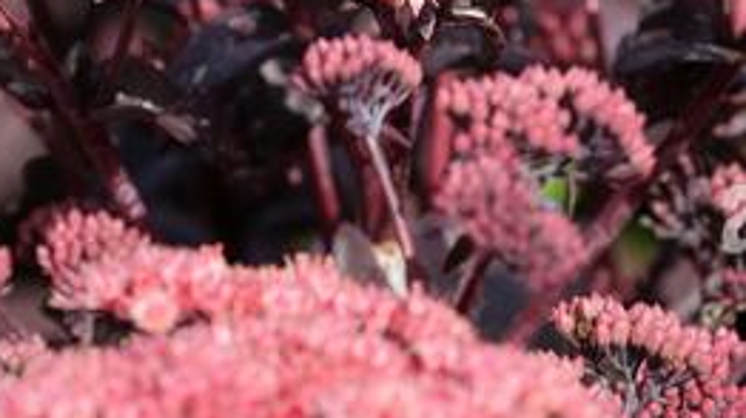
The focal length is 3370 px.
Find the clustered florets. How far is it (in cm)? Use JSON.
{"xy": [286, 390], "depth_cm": 52.1}
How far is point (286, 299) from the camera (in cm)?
54.5
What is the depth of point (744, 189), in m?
0.64
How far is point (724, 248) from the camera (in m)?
0.65
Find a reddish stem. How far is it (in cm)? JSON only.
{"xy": [323, 180], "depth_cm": 67.1}
